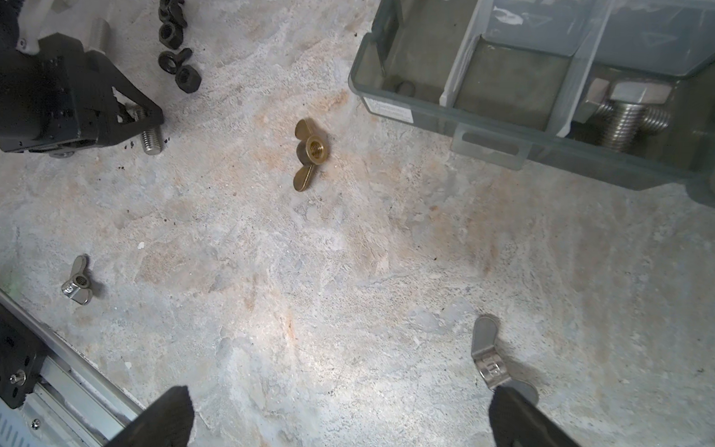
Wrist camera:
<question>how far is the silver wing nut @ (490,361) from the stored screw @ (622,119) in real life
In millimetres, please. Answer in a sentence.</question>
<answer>The straight-line distance between the stored screw @ (622,119) and the silver wing nut @ (490,361) is 155 millimeters.</answer>
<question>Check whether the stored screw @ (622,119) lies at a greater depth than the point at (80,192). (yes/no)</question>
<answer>no</answer>
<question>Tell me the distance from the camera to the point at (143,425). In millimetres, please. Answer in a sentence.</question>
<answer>From the viewpoint of this photo, the point at (143,425) is 73 millimeters away.</answer>
